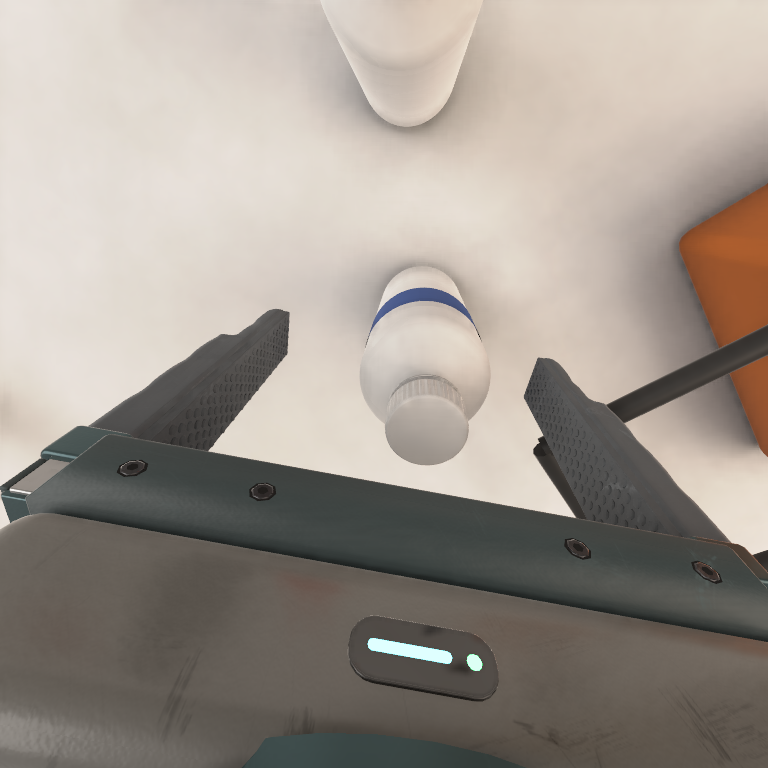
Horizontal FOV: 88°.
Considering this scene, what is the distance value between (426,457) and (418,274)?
139 millimetres

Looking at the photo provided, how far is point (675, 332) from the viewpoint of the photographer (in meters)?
0.278

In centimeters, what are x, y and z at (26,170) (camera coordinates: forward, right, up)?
(26.3, -24.0, 14.3)

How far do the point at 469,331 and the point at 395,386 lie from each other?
0.038m

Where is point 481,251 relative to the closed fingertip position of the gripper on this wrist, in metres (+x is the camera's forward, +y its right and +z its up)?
(0.057, 0.052, 0.074)

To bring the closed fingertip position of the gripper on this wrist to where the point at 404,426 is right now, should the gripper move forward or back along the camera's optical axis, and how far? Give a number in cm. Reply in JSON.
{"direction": "back", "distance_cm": 7.8}

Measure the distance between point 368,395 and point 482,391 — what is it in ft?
0.154

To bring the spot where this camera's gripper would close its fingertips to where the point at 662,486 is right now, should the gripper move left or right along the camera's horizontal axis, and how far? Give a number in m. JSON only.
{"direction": "right", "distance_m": 0.067}

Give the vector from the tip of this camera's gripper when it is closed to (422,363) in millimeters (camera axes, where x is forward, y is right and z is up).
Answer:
(-60, 1, -7)

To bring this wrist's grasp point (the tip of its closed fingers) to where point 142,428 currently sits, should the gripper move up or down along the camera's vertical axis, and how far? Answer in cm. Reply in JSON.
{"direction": "down", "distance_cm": 2.6}

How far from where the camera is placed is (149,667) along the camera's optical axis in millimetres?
44

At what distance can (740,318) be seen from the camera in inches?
9.02

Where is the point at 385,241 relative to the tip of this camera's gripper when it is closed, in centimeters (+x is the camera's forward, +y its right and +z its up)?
(5.9, -1.2, 8.1)

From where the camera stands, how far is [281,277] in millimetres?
282

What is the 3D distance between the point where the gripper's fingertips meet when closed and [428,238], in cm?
10.1

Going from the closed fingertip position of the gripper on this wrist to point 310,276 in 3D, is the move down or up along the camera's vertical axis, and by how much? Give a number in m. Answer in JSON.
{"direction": "up", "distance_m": 0.061}

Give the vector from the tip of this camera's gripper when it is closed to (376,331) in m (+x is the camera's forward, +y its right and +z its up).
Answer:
(-0.039, -0.017, 0.007)

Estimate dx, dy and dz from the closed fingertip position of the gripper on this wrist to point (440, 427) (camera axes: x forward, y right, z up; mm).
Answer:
(-78, 5, -29)

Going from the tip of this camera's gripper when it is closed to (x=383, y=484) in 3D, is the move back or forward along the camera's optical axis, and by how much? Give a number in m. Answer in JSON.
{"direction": "back", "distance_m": 0.128}

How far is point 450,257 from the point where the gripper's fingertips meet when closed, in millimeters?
99
